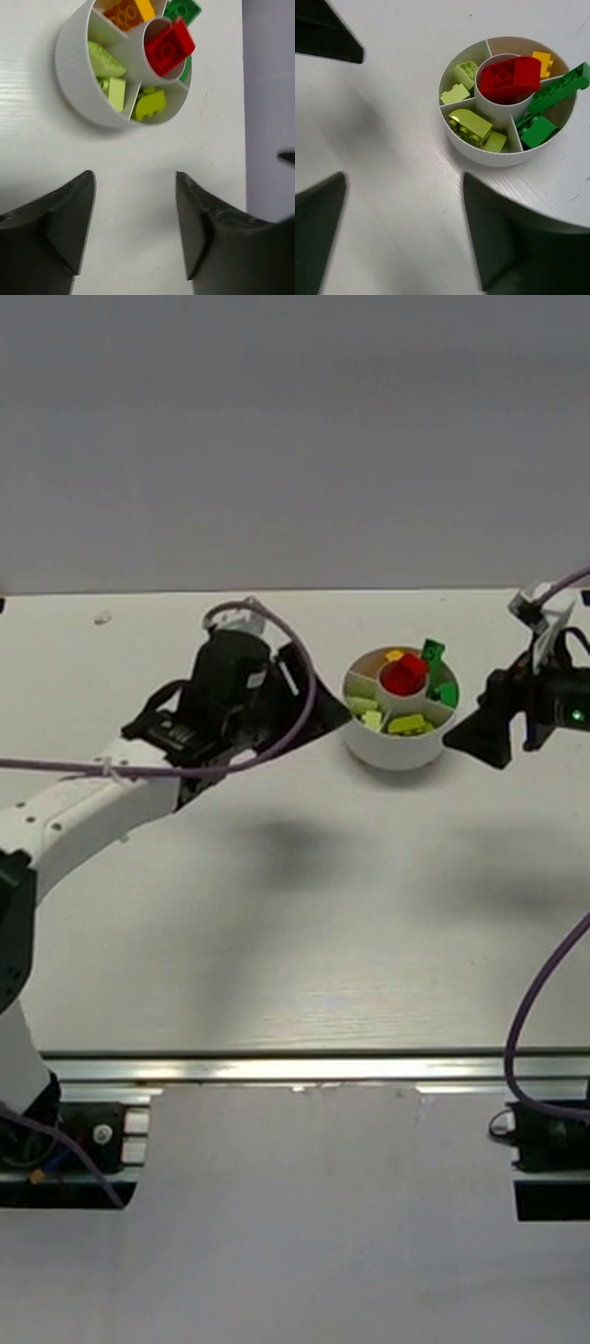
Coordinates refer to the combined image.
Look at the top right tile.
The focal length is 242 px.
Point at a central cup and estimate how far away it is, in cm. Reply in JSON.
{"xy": [496, 112], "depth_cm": 25.1}
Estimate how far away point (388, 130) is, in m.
0.391
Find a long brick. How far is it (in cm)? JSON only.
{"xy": [558, 90], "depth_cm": 24.1}
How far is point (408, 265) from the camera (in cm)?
32.7
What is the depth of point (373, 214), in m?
0.357
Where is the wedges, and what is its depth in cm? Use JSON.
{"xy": [506, 46], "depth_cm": 29.5}
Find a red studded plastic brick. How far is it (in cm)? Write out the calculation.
Position in the image: (509, 77)
Endpoints: (480, 80), (540, 80)
Size in the image = 540 - 480 = 60 px
True size ≈ 5.7 cm
Depth = focal length * true size / size in the image = 242 * 5.7 / 60 = 23.0 cm
